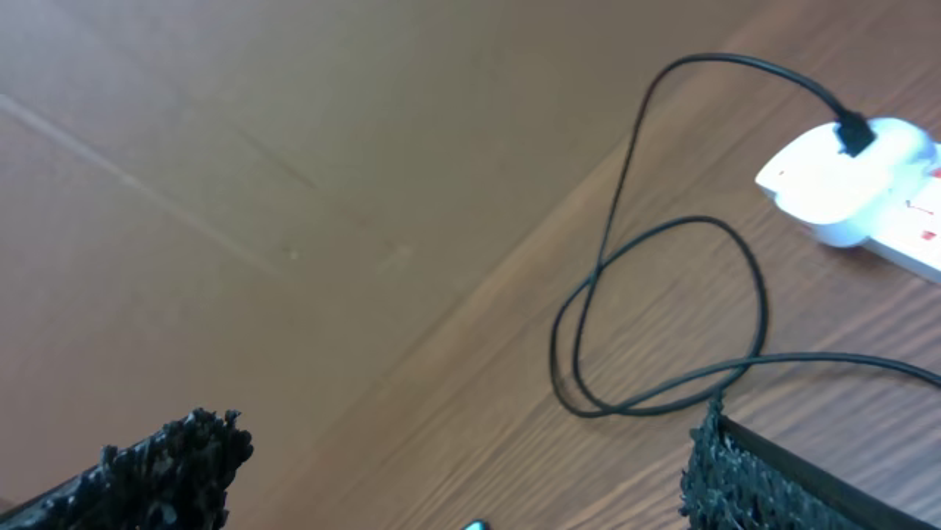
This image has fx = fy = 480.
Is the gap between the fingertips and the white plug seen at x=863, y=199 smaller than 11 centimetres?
No.
